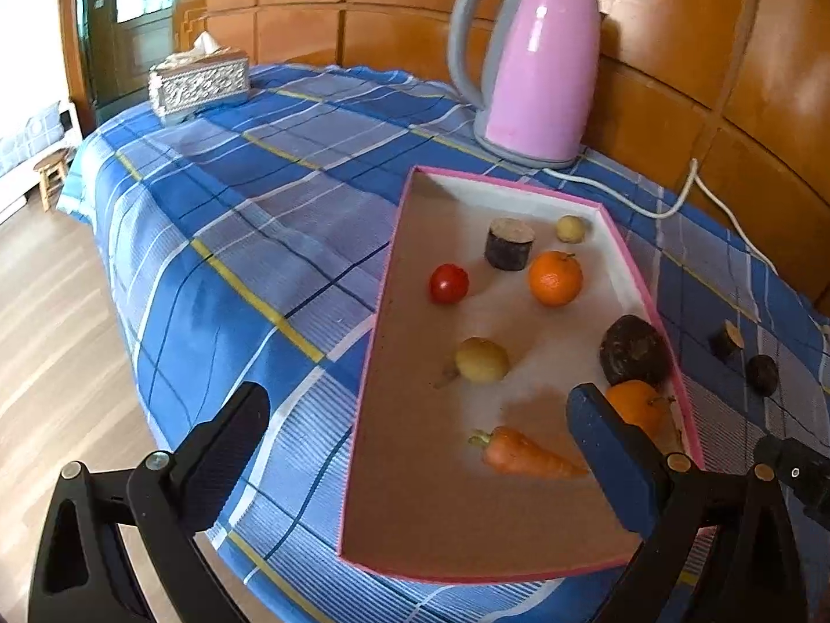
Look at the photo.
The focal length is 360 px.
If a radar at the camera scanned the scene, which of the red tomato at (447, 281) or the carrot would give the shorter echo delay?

The carrot.

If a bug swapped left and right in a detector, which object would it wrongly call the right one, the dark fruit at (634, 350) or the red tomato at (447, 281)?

The red tomato.

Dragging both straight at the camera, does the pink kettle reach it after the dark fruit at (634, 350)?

Yes.

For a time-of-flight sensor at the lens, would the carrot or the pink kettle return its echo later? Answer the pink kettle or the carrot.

The pink kettle.

